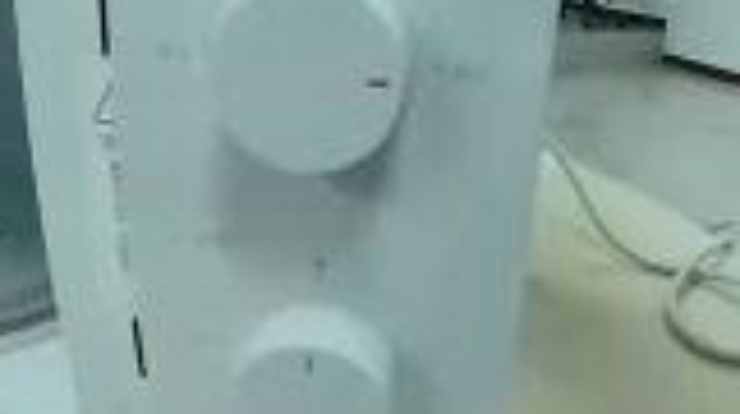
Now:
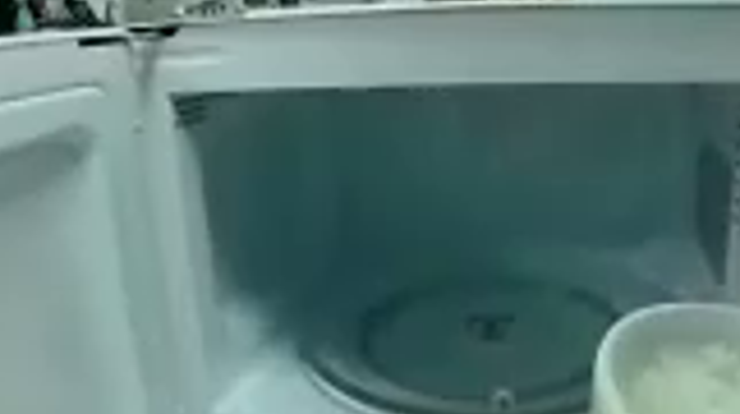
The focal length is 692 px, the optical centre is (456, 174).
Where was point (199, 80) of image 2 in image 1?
out of view
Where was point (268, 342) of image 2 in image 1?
out of view
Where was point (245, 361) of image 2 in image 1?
out of view
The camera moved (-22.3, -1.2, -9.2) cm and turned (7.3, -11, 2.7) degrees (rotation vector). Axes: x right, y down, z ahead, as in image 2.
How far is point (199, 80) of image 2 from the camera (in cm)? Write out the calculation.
Match in image 1: out of view, so can't triangulate
Estimated depth ≈ 31.8 cm
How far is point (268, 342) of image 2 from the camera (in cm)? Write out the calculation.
Match in image 1: out of view, so can't triangulate
Estimated depth ≈ 43.1 cm
